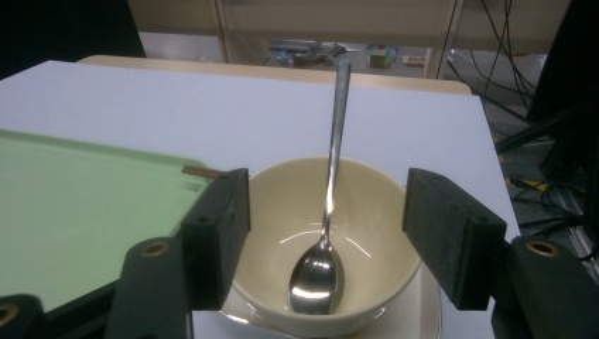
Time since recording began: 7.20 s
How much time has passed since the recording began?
7.20 s have passed since the recording began.
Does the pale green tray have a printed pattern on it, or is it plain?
The pale green tray looks plain, with no printed pattern.
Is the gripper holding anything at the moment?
The gripper's fingers are open on either side of a bowl, and they don't appear to be gripping anything.
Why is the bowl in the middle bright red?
The bowl isn't red; it is a cream colour.
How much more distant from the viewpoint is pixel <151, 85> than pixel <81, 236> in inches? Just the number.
9.1
